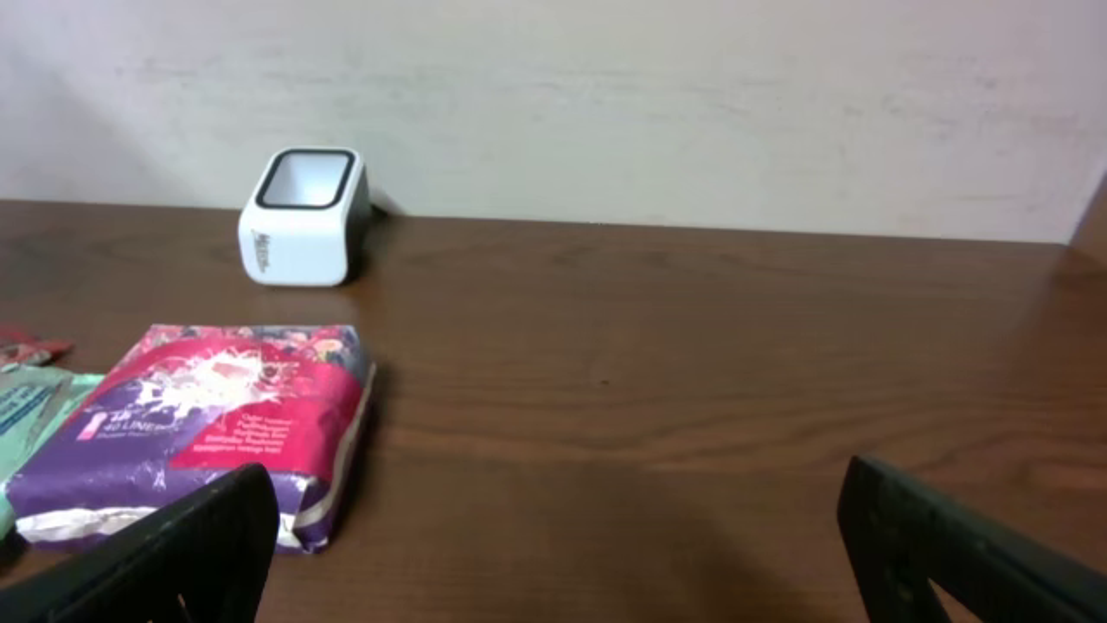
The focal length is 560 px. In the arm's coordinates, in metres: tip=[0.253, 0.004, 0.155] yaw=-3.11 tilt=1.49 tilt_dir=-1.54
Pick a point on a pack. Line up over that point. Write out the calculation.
Pack: at (215, 424)
Spot straight below the gripper: below the picture
Gap right in the picture ~ -0.151 m
Gap up in the picture ~ 0.127 m
Picture right, in the arm's axes = (cos(yaw), sin(yaw)) = (cos(-3.11), sin(-3.11)) = (-1.000, -0.032)
Picture up, in the arm's axes = (-sin(yaw), cos(yaw)) = (0.032, -1.000)
Move = gap right * picture right + gap up * picture up = -0.151 * (-1.000, -0.032) + 0.127 * (0.032, -1.000) = (0.155, -0.122) m
Target = tip + move = (0.253, 0.004) + (0.155, -0.122) = (0.408, -0.118) m
Length of the move = sqrt(0.155**2 + (-0.122)**2) = 0.197 m
Lined up before moving (within 0.02 m)? 0.197 >= 0.02, so no
